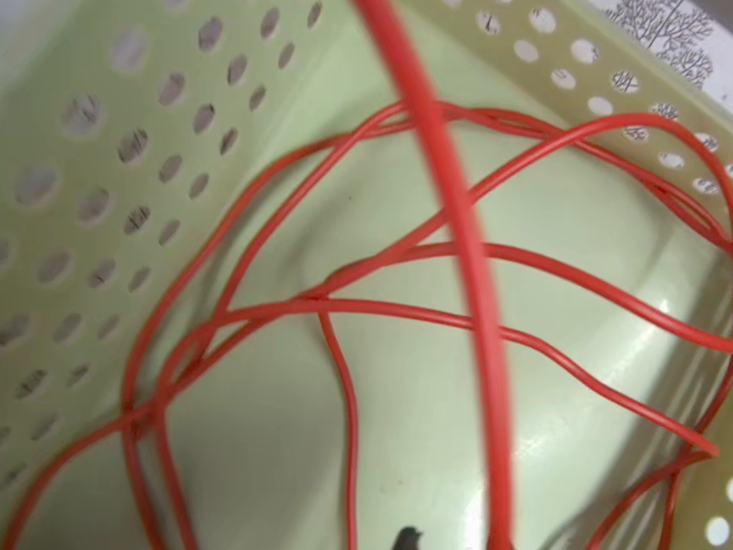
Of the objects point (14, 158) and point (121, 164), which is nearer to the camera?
point (14, 158)

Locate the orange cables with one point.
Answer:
[434, 135]

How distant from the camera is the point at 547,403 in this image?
0.158 meters

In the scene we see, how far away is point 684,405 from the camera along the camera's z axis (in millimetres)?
154

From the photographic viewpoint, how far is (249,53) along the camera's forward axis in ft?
0.441

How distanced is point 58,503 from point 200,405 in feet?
0.161

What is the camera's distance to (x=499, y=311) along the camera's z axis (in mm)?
161

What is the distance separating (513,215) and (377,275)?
53mm

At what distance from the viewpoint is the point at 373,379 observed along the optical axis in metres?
0.162

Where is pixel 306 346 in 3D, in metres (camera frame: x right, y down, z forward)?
(-0.019, 0.023, 0.164)

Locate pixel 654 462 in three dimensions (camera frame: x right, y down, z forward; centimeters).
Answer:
(10.6, 6.5, 15.4)

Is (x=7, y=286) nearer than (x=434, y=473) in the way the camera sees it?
Yes

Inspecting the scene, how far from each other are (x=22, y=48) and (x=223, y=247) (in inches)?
3.27

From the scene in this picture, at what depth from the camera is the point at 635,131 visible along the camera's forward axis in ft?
0.448

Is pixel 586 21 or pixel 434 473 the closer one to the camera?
pixel 586 21

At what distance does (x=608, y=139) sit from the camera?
0.487ft

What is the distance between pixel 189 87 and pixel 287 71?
0.137 ft

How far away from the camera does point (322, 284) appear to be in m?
0.162
